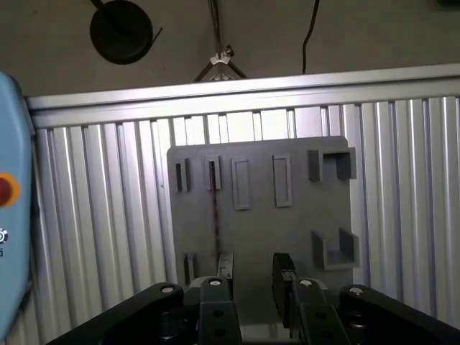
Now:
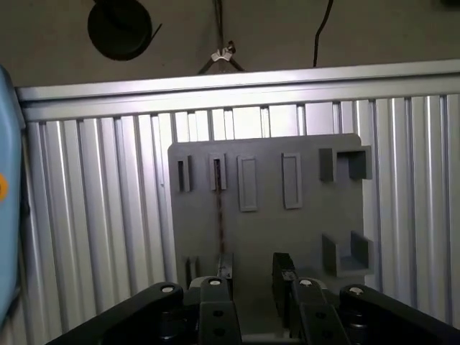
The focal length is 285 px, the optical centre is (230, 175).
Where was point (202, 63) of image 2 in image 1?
[201, 66]
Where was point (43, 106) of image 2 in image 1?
[51, 114]
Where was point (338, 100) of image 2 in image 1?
[326, 105]
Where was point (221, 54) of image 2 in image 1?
[220, 58]
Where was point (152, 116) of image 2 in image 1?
[151, 122]
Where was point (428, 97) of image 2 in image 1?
[411, 100]
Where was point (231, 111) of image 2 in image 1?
[225, 116]
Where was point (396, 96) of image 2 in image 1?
[380, 100]
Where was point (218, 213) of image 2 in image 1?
[214, 211]
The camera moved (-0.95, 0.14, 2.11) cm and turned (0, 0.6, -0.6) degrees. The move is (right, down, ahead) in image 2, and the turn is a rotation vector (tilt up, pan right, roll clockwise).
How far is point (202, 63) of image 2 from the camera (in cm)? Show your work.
Same point in image 1: (201, 66)
Lens distortion: small
With the camera's turn undone = (201, 66) rotated by (0, -0.6, 0.6) degrees = (199, 66)
Parallax in x = 199 - 202 = -3 px, too small to triangulate
Depth by eye ≈ 109.2 cm
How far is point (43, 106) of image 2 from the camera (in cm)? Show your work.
Same point in image 1: (51, 114)
Lens distortion: small
With the camera's turn undone = (51, 114) rotated by (0, -0.6, 0.6) degrees = (47, 112)
Parallax in y = 112 - 106 = 6 px, too small to triangulate
Depth by eye ≈ 30.1 cm
